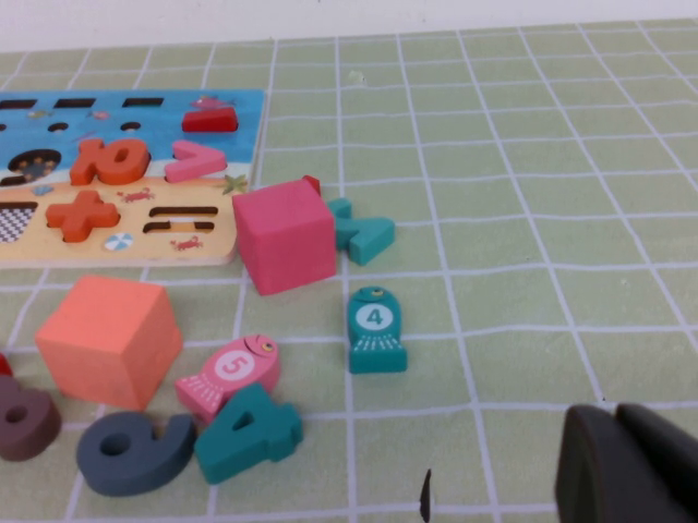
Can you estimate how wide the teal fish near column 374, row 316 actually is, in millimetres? About 22 millimetres
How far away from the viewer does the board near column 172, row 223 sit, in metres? About 0.344 metres
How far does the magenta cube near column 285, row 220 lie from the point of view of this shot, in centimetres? About 29.0 centimetres
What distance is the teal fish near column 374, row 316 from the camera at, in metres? About 0.278 metres
